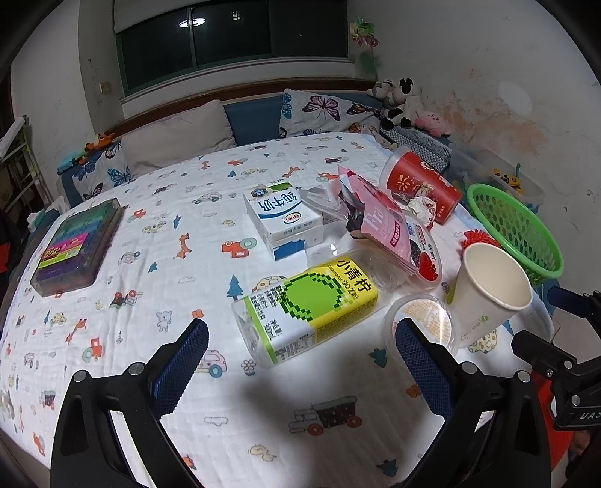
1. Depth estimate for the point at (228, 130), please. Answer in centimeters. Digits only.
105.5
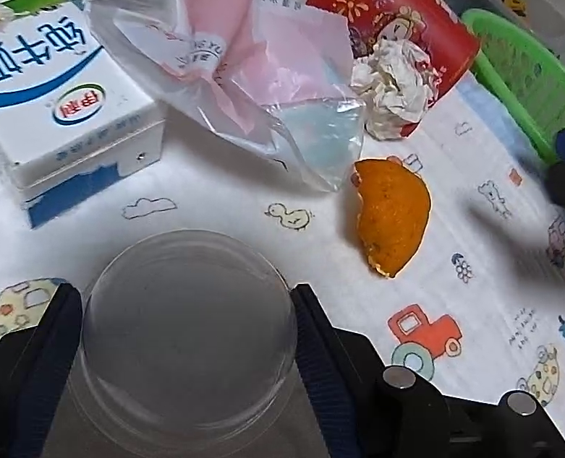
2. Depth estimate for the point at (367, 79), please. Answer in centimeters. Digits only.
21.0
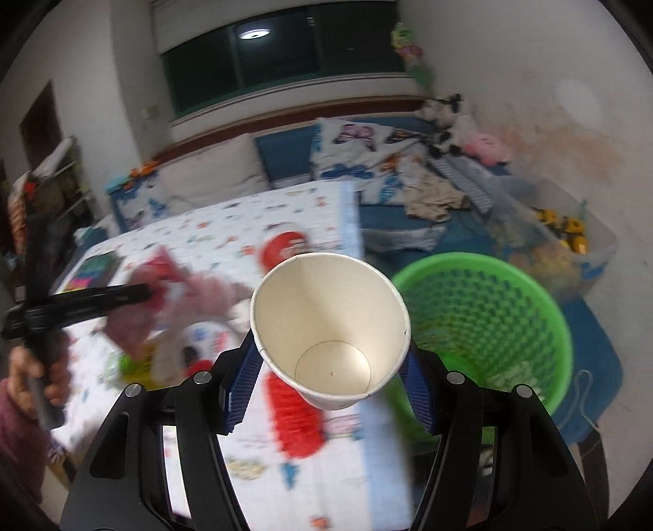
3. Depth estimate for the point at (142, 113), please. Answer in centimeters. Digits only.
123.5
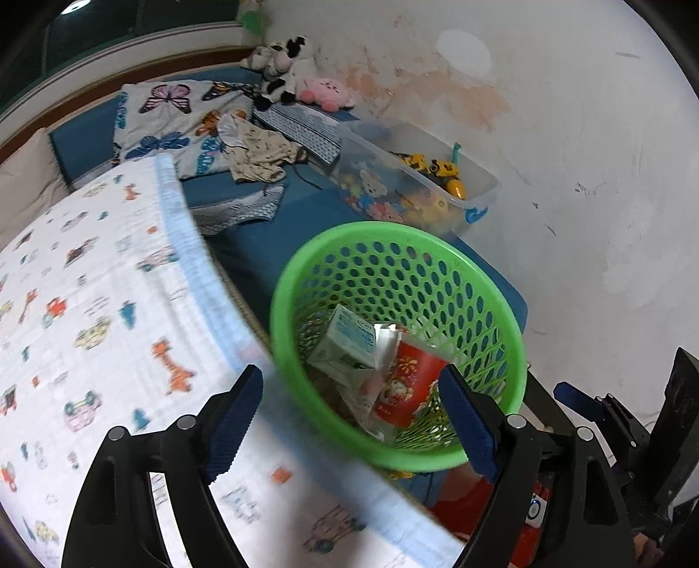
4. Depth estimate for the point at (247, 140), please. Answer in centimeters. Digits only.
81.4
